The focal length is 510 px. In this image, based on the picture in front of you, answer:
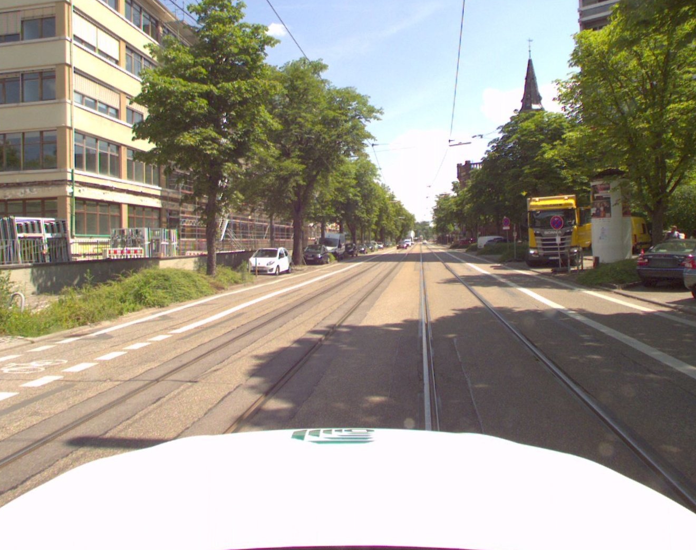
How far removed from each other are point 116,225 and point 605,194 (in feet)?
101

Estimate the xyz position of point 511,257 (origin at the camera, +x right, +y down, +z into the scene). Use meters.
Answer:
(10.91, -1.26, 35.05)

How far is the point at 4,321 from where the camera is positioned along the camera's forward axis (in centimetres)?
982

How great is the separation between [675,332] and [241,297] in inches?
427

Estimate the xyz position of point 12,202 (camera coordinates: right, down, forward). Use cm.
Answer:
(-2144, -457, 3136)

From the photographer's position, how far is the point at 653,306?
11857mm

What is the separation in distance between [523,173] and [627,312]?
2605 centimetres

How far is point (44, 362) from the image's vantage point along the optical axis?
7160mm

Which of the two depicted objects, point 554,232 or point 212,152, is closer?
point 212,152

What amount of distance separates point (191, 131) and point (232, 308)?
768 cm

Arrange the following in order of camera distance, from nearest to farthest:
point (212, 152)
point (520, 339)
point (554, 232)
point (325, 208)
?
point (520, 339) < point (212, 152) < point (554, 232) < point (325, 208)

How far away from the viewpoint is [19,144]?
30255mm

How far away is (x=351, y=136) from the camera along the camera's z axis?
2954 cm

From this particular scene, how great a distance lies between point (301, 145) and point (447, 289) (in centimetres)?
1932

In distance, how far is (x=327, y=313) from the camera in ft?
36.7

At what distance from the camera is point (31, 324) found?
10.1 metres

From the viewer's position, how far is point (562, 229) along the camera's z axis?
26.5 meters

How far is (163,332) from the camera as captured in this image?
9.41 metres

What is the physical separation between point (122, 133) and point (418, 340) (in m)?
34.3

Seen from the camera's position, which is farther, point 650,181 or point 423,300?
point 650,181

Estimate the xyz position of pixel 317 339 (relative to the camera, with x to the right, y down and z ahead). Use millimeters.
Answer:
(-517, 995, 8191)

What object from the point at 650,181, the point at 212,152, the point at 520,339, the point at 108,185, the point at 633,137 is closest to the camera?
the point at 520,339

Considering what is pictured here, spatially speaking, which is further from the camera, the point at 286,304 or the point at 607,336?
the point at 286,304
